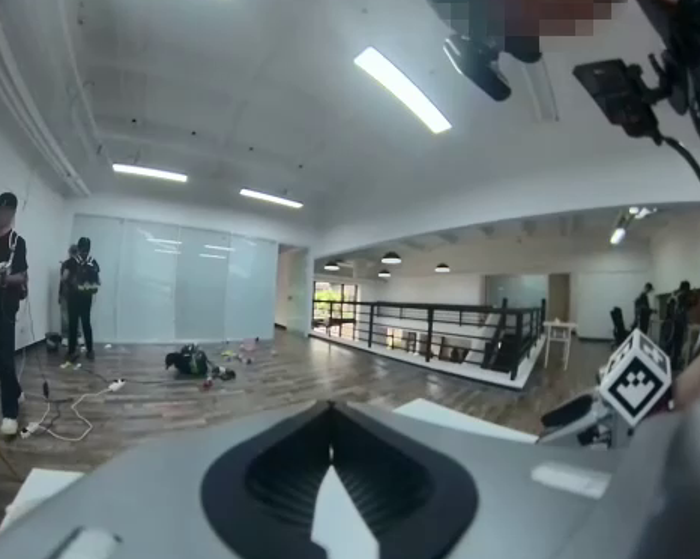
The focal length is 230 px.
i need the depth for point <218, 251>
approximately 4.00 metres
Now determine: point <256, 352> or point <313, 343>, which is farther from the camera?
point <313, 343>
Taking point <170, 413> as the reference, how far behind it is point <422, 200> in depth?
approximately 2.06 metres
Tell me how far into the scene point <283, 170> sits, measured from the camera.
approximately 3.93 metres
Guess how far point <454, 406> is from the lens.
approximately 1.90 metres
I'd like to know the distance between point <218, 251> and point <454, 406>.
approximately 4.47 metres
